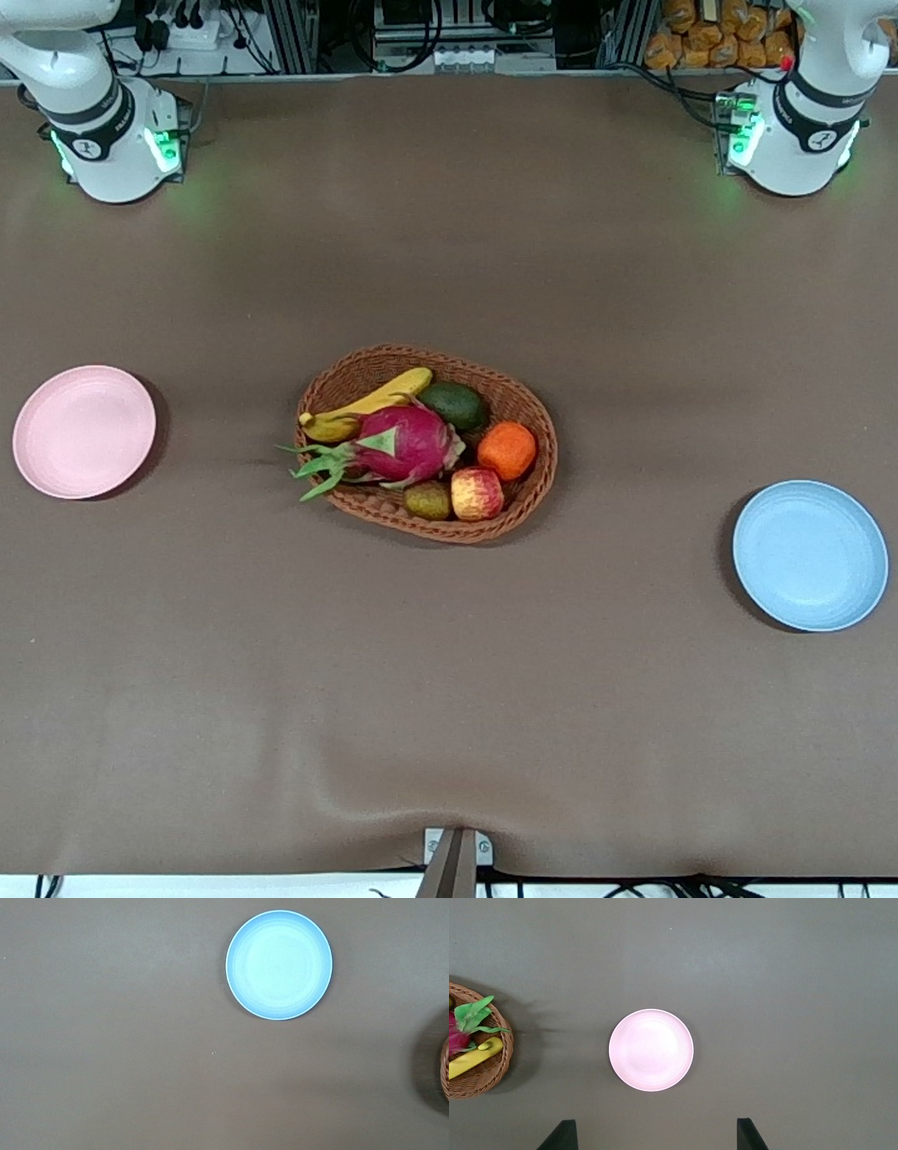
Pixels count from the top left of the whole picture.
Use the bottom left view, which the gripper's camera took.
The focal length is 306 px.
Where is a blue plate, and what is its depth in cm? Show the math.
Position in the image: (280, 964)
Edge pixels: (279, 910), (279, 1020)
Apparent size = 1020 - 910 = 110 px
Physical size ≈ 20.0 cm
Distance = focal length * physical size / apparent size = 306 * 20.0 / 110 = 55.6 cm
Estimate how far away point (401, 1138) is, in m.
0.672
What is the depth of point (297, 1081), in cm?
64.7
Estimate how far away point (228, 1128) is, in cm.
67.7
